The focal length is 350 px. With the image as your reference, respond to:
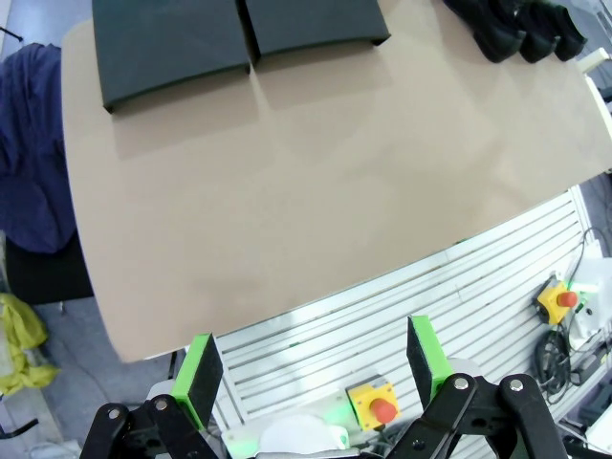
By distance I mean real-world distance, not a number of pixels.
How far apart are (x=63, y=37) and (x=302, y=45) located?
0.453 meters

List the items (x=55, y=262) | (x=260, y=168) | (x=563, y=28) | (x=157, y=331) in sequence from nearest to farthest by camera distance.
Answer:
1. (x=157, y=331)
2. (x=260, y=168)
3. (x=563, y=28)
4. (x=55, y=262)

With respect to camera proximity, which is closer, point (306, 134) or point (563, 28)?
point (306, 134)

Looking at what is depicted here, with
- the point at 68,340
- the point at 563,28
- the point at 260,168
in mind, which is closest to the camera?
the point at 260,168

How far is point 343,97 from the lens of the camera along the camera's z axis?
51.9cm

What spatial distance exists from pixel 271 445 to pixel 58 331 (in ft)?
3.980

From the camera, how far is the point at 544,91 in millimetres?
615

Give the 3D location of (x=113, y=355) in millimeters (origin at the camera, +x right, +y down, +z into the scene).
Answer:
(-812, 493, 1220)

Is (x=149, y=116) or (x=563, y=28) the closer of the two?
(x=149, y=116)

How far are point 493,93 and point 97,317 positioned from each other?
1.536 metres

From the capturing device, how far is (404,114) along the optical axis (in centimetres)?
53.5

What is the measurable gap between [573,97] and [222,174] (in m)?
0.846

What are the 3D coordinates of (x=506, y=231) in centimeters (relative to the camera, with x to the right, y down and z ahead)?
(44.8, -1.0, 70.4)

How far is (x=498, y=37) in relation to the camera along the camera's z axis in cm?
53.0

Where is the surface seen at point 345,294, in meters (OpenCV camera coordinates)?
(0.066, 0.105, 0.625)

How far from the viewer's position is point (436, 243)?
51.8 cm

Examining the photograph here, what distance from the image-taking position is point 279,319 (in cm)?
60.1

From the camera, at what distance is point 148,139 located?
460mm

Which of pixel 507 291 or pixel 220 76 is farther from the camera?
pixel 507 291

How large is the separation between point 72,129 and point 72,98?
0.193 feet

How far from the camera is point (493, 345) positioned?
2.191ft

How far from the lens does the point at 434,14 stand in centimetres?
58.2

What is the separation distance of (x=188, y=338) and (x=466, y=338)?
1.788ft
